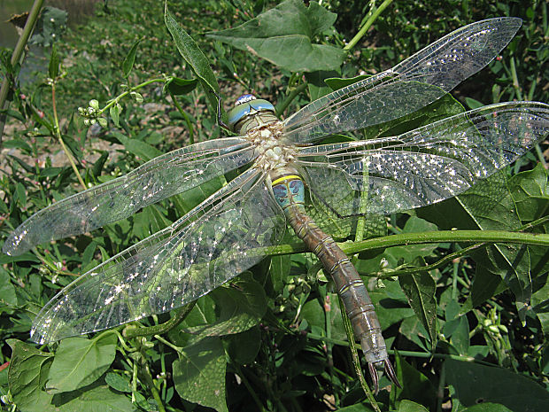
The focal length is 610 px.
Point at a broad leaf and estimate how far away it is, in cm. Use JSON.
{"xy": [422, 300], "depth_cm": 12.2}
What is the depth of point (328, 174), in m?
0.141
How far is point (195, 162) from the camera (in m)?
0.140
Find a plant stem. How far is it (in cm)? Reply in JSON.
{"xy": [61, 139], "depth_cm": 17.6}
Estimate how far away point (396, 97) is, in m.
0.137
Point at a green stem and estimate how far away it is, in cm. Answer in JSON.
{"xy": [421, 238], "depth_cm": 10.9}
